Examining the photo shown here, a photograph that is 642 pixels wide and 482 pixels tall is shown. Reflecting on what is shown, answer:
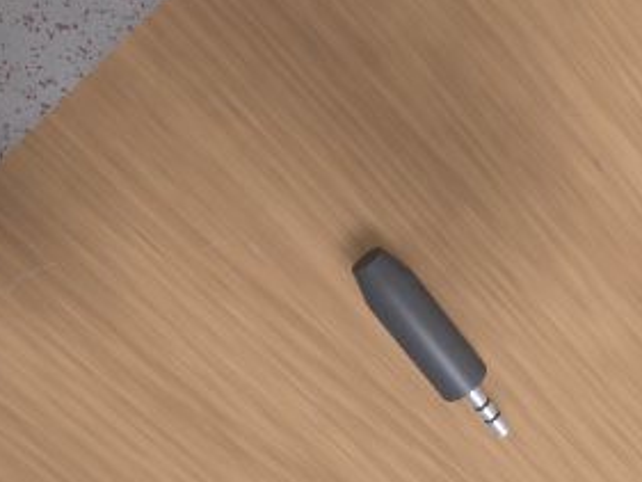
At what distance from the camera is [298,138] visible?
0.489ft

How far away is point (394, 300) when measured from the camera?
0.147m

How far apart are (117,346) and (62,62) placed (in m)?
0.054

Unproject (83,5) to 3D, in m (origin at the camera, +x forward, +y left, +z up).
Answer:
(0.145, 0.038, 0.039)

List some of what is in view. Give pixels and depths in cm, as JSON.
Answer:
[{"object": "plug", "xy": [426, 332], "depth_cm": 14.9}]

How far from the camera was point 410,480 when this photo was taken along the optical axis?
173mm

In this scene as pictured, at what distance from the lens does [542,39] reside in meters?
0.139

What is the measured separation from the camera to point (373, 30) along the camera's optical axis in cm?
14.1

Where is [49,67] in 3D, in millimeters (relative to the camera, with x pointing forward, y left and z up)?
(149, 45, 29)

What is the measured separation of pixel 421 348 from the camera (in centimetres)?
15.0

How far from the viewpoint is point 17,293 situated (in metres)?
0.165

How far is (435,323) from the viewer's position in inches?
5.88
